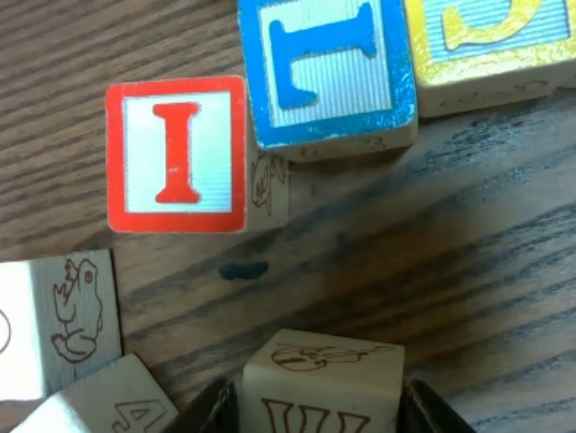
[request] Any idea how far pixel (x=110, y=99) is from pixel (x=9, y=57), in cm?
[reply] 6.6
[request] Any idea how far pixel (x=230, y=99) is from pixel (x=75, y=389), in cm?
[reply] 7.3
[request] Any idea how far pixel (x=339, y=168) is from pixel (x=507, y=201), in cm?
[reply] 4.0
